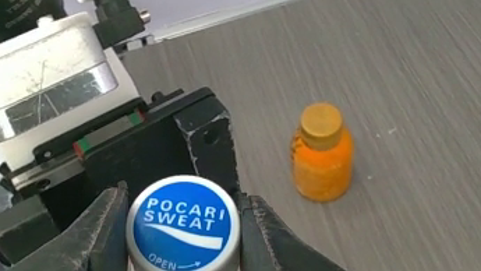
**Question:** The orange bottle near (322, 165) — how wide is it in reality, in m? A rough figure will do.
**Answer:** 0.06

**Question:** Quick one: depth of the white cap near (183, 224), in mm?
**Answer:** 131

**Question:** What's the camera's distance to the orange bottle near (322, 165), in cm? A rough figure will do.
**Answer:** 53

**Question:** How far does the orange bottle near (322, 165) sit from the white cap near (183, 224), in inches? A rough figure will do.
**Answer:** 16

